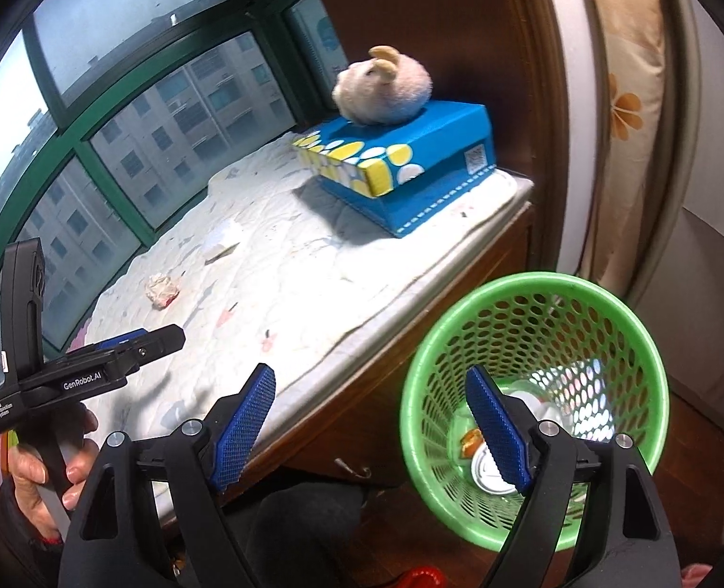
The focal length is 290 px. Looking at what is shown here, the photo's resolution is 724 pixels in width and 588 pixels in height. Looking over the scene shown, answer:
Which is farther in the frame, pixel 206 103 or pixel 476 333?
pixel 206 103

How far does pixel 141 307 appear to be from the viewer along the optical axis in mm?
455

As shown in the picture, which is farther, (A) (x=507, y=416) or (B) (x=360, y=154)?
(B) (x=360, y=154)

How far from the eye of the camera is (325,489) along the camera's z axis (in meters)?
0.375

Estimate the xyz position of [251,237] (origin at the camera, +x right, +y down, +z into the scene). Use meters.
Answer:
(-0.168, -0.086, 0.417)

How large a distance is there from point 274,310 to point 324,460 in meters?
0.187

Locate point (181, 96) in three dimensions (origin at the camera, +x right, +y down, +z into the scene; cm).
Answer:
(-50.7, -54.6, 55.5)

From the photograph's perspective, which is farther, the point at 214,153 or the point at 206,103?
the point at 214,153

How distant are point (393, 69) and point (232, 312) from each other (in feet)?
0.993

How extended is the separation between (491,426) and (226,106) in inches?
36.55

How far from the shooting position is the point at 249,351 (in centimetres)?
26.7

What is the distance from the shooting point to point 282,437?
0.229 metres

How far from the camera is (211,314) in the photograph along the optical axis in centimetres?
33.3

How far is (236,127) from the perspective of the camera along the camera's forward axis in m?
0.709

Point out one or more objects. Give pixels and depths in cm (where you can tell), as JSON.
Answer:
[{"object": "block", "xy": [223, 244], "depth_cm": 39.7}, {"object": "green mesh basket", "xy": [533, 402]}, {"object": "ball", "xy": [162, 289], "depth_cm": 38.4}, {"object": "wooden wall panel", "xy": [462, 41]}]

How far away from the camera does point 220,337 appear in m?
0.299

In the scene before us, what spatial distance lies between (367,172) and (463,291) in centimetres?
15.5

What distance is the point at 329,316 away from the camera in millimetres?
254
